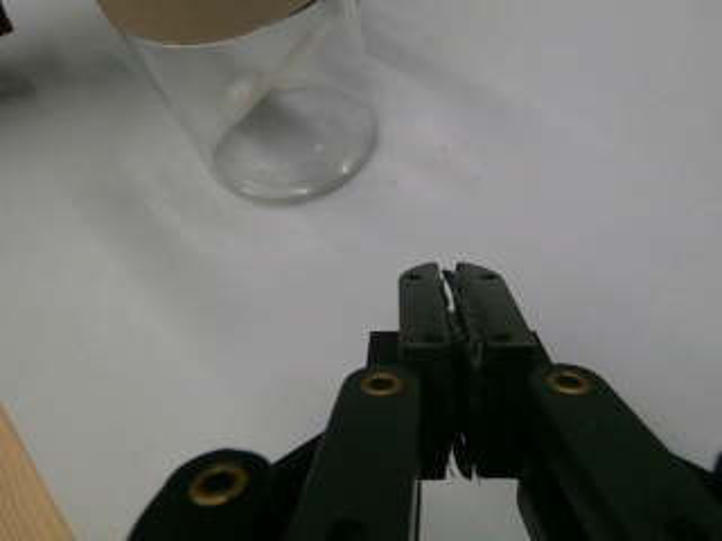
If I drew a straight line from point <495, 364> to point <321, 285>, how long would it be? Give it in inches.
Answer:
4.6
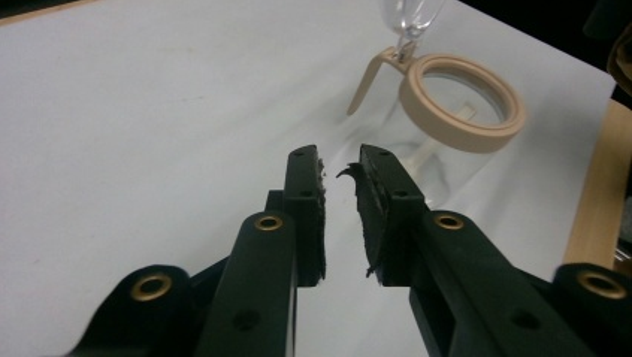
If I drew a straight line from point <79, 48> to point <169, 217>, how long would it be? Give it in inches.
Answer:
7.9
